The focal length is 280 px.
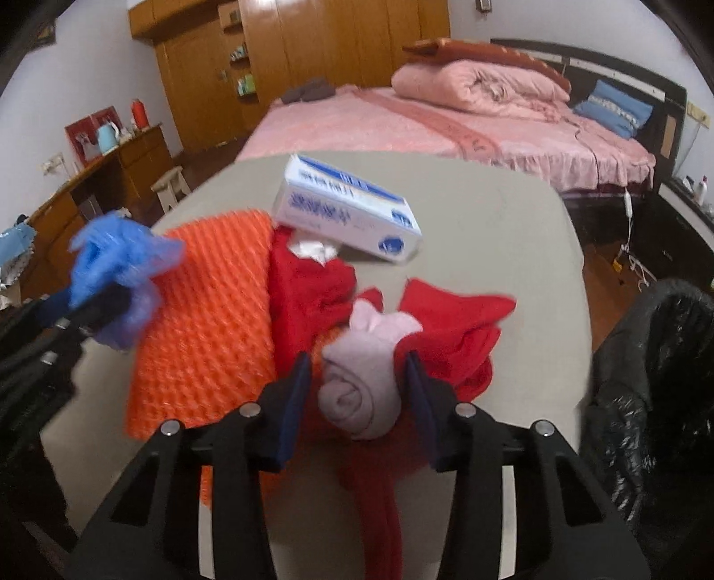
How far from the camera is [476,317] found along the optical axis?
0.148 metres

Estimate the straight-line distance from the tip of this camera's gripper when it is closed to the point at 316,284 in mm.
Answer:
56

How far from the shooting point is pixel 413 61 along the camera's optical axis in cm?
91.2

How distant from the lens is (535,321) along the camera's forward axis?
0.523 feet

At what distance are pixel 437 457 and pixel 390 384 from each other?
48mm

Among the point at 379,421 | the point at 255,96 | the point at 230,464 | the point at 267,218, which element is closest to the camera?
the point at 230,464

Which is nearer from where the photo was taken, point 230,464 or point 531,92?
point 230,464

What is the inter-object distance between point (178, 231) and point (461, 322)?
192mm

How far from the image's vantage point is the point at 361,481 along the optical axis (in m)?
0.103

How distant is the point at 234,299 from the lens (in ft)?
0.438

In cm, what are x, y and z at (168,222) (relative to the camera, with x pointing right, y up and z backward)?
(-29.0, 10.8, -33.5)

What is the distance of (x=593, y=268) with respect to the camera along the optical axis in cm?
81.9

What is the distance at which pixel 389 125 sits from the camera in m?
0.711

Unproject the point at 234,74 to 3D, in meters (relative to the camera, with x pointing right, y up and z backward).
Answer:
(-1.406, 2.498, -2.128)

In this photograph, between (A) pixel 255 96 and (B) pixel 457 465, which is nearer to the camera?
(B) pixel 457 465

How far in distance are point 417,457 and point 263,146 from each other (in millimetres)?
839

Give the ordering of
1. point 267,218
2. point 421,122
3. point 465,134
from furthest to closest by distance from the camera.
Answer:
point 421,122
point 465,134
point 267,218

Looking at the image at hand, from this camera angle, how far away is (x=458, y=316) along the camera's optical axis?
0.153 meters

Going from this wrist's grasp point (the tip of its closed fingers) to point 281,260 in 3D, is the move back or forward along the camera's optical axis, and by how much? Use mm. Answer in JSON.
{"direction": "forward", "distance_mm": 31}

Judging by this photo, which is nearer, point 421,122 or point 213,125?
point 421,122

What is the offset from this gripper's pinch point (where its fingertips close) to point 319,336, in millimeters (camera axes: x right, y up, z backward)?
(-22, 13, -17)

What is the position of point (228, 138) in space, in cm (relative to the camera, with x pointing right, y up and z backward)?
(-170.3, 203.5, -289.1)

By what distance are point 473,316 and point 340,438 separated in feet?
0.329

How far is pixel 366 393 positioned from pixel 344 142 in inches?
26.47

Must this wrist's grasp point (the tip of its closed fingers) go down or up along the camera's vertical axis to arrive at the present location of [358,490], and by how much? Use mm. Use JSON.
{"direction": "down", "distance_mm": 53}

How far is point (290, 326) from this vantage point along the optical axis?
0.139 metres

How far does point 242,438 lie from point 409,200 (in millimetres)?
265
